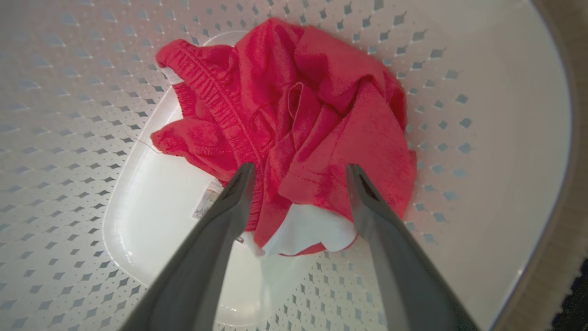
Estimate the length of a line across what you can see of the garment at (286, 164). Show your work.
True size ≈ 15.9 cm
Opposite edges: (261, 23), (302, 255)
Size in the image = √((302 − 261)² + (255 − 23)²) = 236 px
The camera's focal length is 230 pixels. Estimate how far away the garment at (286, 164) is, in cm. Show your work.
Depth = focal length × true size / size in the image = 230 × 15.9 / 236 = 15.5 cm
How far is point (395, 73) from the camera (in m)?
0.144
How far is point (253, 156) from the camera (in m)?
0.150
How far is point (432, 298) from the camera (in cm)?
5.3
